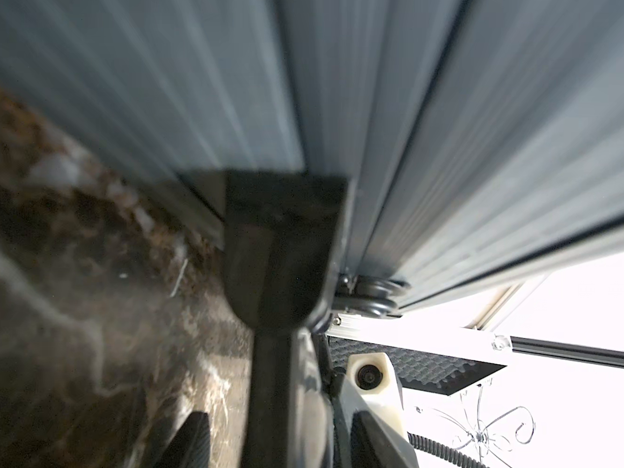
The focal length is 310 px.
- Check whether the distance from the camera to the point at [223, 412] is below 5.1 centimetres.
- No
